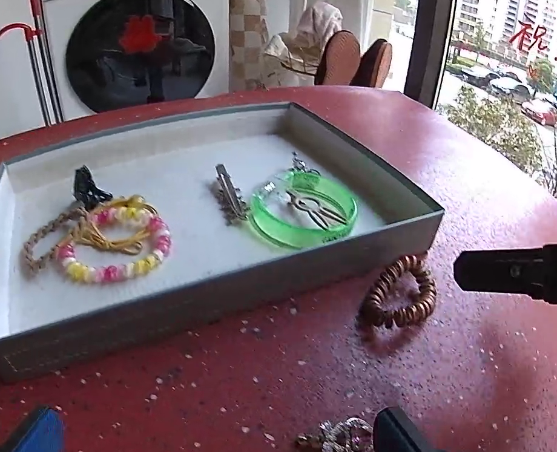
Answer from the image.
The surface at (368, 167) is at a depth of 30.9 cm.
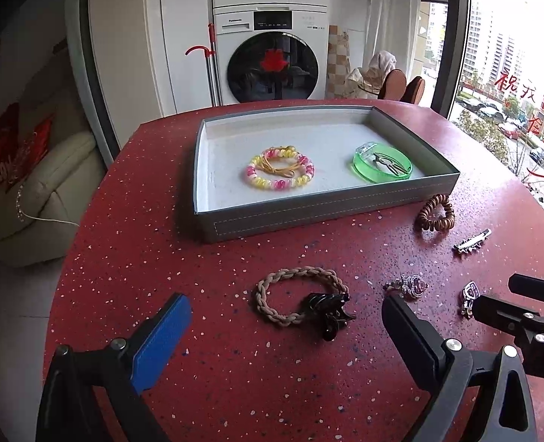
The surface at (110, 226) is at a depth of 22.4 cm.
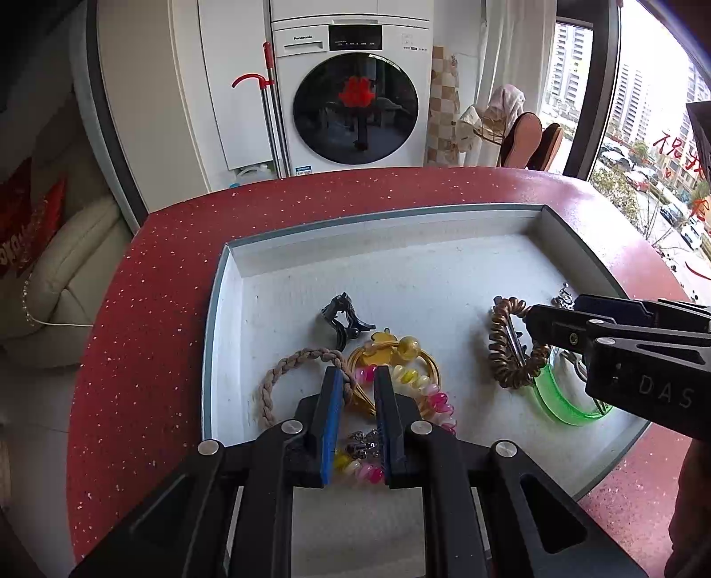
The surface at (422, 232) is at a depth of 21.2 cm.
